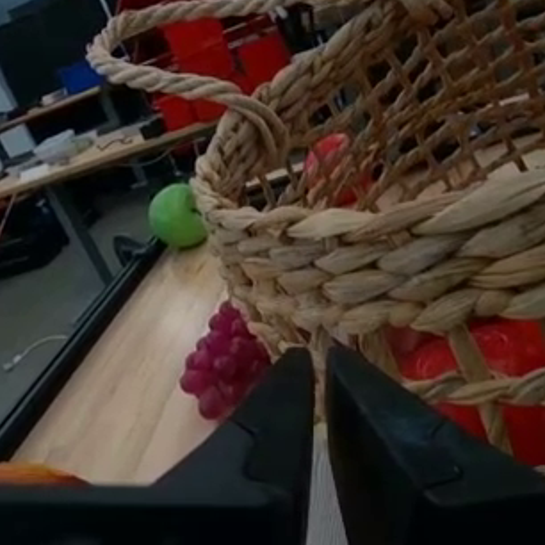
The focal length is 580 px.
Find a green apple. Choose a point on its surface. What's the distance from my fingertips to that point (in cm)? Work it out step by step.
Where the fingertips would meet: at (328, 380), depth ≈ 11.0 cm
Green apple: at (173, 216), depth ≈ 73.0 cm
Ahead = object depth - fingertip depth = 73.0 - 11.0 = 62.0 cm
Right of the fingertips ≈ -13.9 cm
Down from the fingertips ≈ -9.8 cm
Distance = √(ahead² + right² + down²) = √(62.0² + (-13.9)² + (-9.8)²) = 64.3 cm
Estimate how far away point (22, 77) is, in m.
5.103
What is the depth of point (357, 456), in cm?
8.3
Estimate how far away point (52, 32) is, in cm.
497.1
